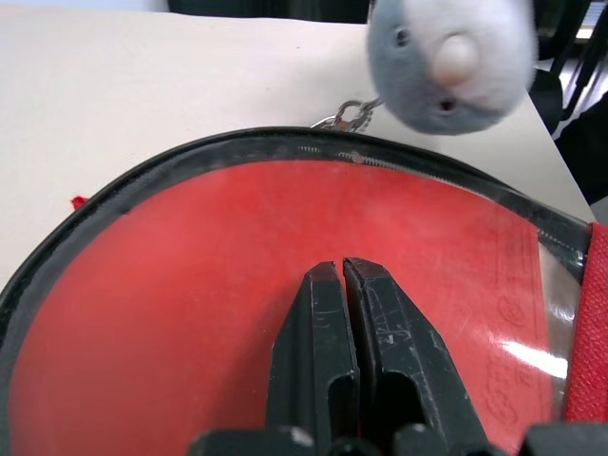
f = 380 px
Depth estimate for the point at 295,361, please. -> 0.063 metres.
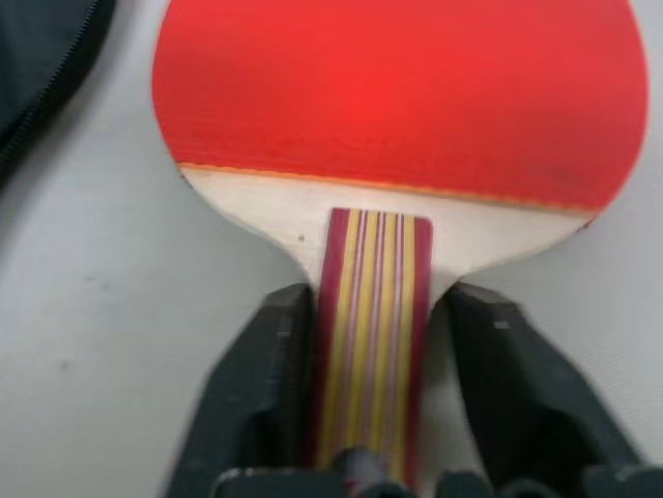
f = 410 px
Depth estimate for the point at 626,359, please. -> 0.098 metres.
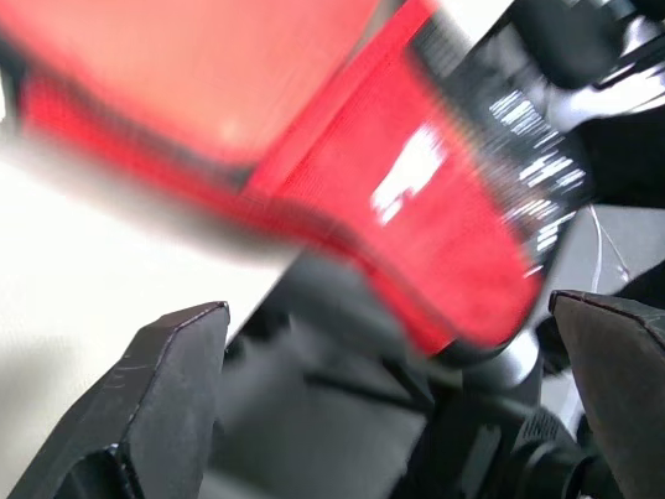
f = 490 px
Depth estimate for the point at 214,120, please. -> 0.154 metres.
